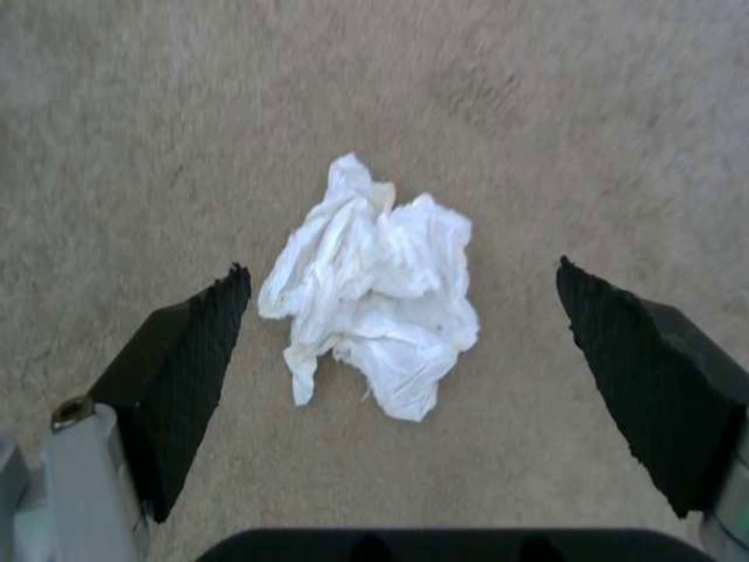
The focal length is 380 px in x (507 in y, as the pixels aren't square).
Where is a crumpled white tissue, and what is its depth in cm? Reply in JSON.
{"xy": [374, 289], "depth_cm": 19.4}
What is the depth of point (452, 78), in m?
0.217
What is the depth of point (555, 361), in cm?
20.6
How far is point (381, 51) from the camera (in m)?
0.217
